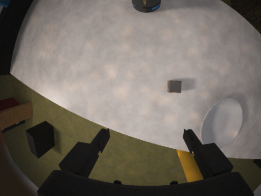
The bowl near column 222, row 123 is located 0.261 meters from the end effector's fingertips.
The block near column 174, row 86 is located 0.131 meters from the end effector's fingertips.
